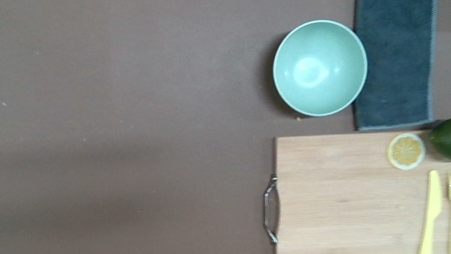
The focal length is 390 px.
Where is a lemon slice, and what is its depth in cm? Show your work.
Pixel: (405, 149)
Edges: (393, 165), (419, 138)
Apparent size = sqrt((419 - 393)**2 + (165 - 138)**2) = 37 px
Actual size ~ 5.8 cm
Depth = focal length * actual size / apparent size = 390 * 5.8 / 37 = 61.1 cm
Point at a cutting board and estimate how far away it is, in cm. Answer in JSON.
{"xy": [350, 209], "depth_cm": 61.5}
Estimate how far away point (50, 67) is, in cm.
58.7
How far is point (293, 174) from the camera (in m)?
0.606
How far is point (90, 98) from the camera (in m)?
0.594
